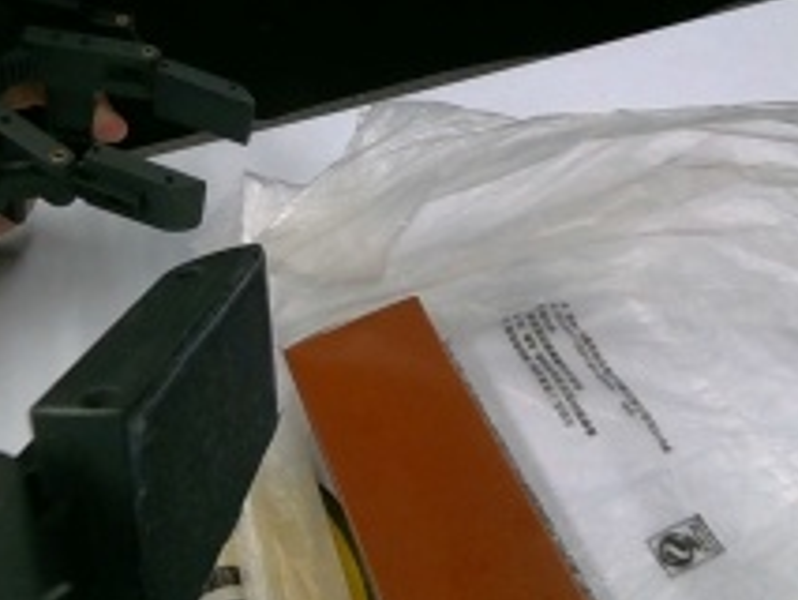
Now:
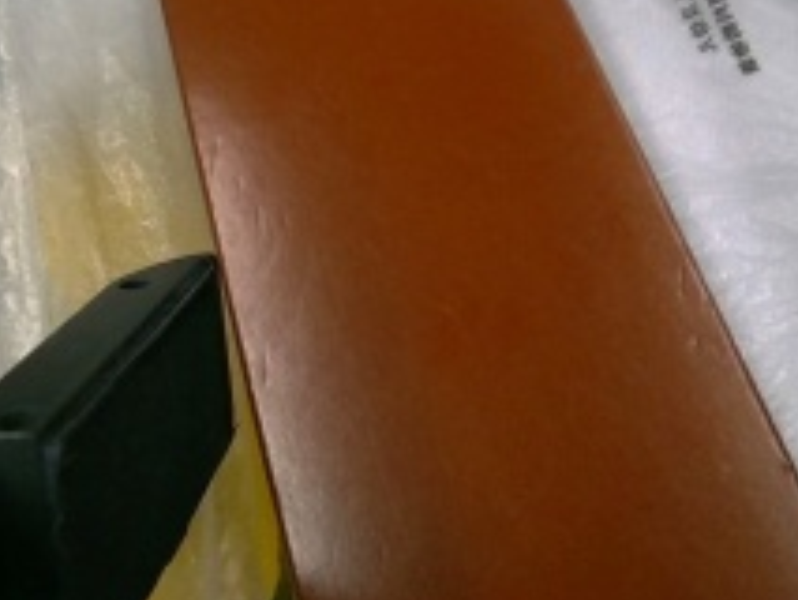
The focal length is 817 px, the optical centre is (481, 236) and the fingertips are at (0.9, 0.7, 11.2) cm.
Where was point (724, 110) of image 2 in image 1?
[581, 457]
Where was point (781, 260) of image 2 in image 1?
[614, 535]
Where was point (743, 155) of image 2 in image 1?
[592, 480]
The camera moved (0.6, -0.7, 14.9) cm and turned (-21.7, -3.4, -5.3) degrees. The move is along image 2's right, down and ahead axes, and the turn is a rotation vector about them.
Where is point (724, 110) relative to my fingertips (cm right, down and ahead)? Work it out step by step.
Match in image 1: (581, 457)
Lens distortion: small
With the camera's turn undone = (581, 457) rotated by (21.7, 3.4, 5.3) degrees = (621, 153)
Disparity in x = 621 - 724 = -103 px
Pixels from centre = 621 - 481 = 140 px
Depth = (focal length * move right - pixels from centre * move ahead) / disparity = (817 * 0.6 - 140 * 14.9) / (-103) = (490.2 - 2086) / (-103) = -1595.8 / (-103) = 15.5 cm
Right of the camera = (x - centre x) * depth / focal length = (724 - 481) * 15.5 / 817 = 4.6 cm
Down from the camera = (y - centre y) * depth / focal length = (110 - 236) * 15.5 / 817 = -2.4 cm
Offset = (right, down, depth) - fingertips = (4.6, -2.4, 15.5) - (0.9, 0.7, 11.2) = (3.7, -3.1, 4.3) cm
If I closed now, would that point be between the fingertips? no
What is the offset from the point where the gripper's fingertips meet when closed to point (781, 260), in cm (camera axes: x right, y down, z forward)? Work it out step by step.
Match in image 1: (614, 535)
Lens distortion: small
With the camera's turn undone = (614, 535) rotated by (21.7, 3.4, 5.3) degrees = (642, 227)
Disparity in x = 642 - 781 = -139 px
Pixels from centre = 642 - 481 = 161 px
Depth = (focal length * move right - pixels from centre * move ahead) / disparity = (817 * 0.6 - 161 * 14.9) / (-139) = (490.2 - 2398.9) / (-139) = -1908.7 / (-139) = 13.7 cm
Right of the camera = (x - centre x) * depth / focal length = (781 - 481) * 13.7 / 817 = 5.0 cm
Down from the camera = (y - centre y) * depth / focal length = (260 - 236) * 13.7 / 817 = 0.4 cm
Offset = (right, down, depth) - fingertips = (5.0, 0.4, 13.7) - (0.9, 0.7, 11.2) = (4.1, -0.3, 2.5) cm
If I closed now, would that point be between the fingertips? no
